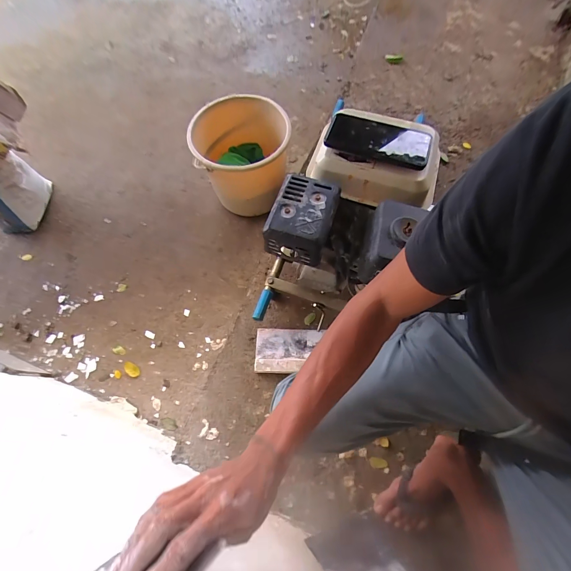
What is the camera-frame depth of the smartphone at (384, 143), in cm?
53.2
